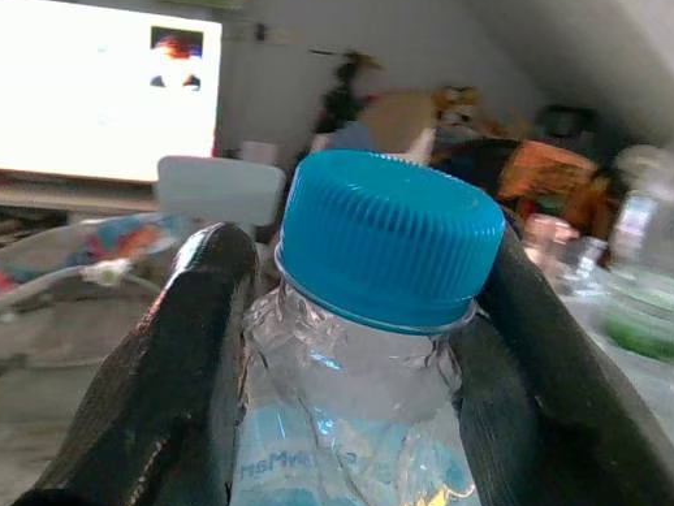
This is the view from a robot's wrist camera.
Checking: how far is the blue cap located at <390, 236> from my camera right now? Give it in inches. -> Approximately 2.5 inches.
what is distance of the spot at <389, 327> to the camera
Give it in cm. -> It's 7.0 centimetres away.
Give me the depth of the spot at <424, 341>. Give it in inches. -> It's roughly 3.0 inches from the lens.
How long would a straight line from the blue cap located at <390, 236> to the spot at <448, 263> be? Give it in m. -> Somewhere around 0.008 metres.
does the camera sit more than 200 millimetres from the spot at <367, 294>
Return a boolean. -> False
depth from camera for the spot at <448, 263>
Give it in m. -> The depth is 0.066 metres.
